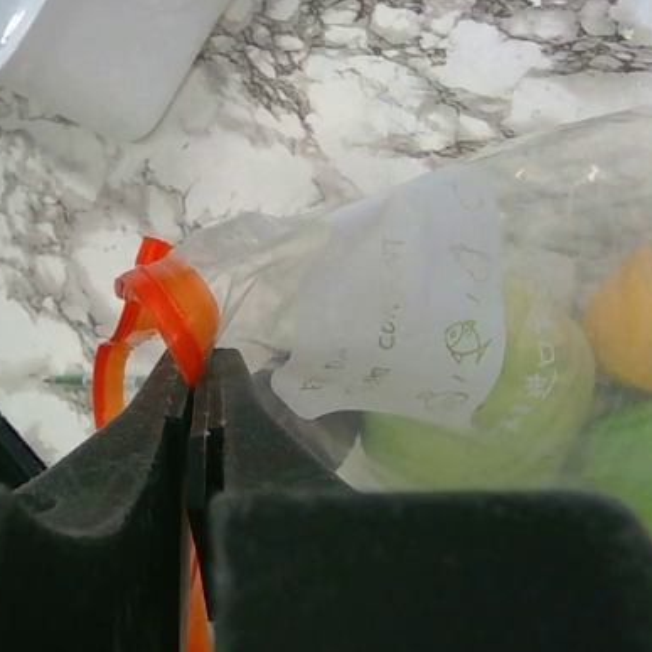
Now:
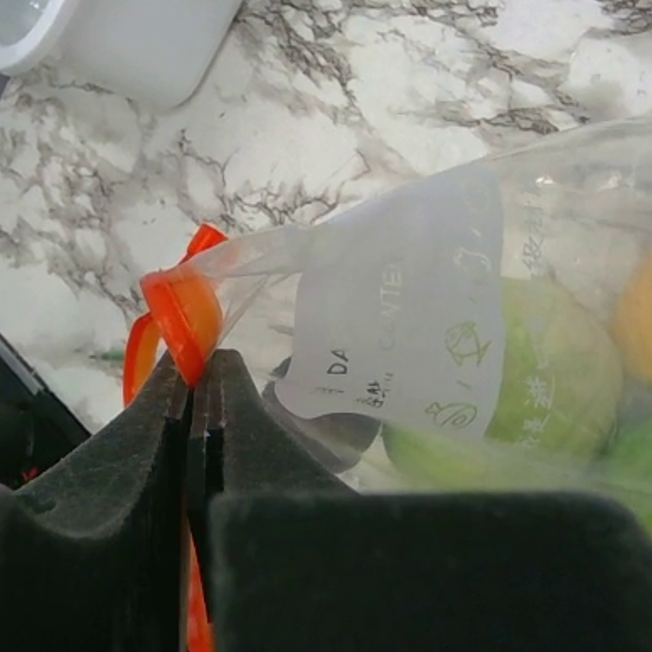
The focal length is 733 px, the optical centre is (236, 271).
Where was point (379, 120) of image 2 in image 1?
[335, 151]
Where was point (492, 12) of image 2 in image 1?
[442, 53]
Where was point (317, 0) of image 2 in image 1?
[280, 41]
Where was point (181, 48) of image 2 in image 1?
[147, 79]
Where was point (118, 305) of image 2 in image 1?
[75, 330]
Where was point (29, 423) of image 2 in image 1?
out of view
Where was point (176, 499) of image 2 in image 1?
on the gripper
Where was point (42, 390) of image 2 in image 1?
out of view
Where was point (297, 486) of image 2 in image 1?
on the gripper
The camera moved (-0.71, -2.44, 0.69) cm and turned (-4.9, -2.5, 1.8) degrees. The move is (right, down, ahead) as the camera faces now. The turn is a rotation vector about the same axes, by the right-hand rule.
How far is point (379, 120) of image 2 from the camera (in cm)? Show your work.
In image 1: (335, 151)
Lens distortion: small
Corrected for the turn = (335, 151) rotated by (4.9, 2.5, -1.8) degrees = (365, 81)
Shift in y = 81 - 120 = -39 px
Pixels from centre = 81 - 271 = -190 px
Depth = (focal length * move down - pixels from centre * move ahead) / shift = (733 * (-2.44) - (-190) * 0.69) / (-39) = (-1788.52 - (-131.1)) / (-39) = -1657.42 / (-39) = 42.5 cm
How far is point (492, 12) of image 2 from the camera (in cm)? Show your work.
In image 1: (442, 53)
Lens distortion: small
Corrected for the turn = (442, 53) rotated by (4.9, 2.5, -1.8) degrees = (476, -28)
Shift in y = -28 - 12 = -40 px
Pixels from centre = -28 - 271 = -299 px
Depth = (focal length * move down - pixels from centre * move ahead) / shift = (733 * (-2.44) - (-299) * 0.69) / (-40) = (-1788.52 - (-206.31)) / (-40) = -1582.21 / (-40) = 39.6 cm
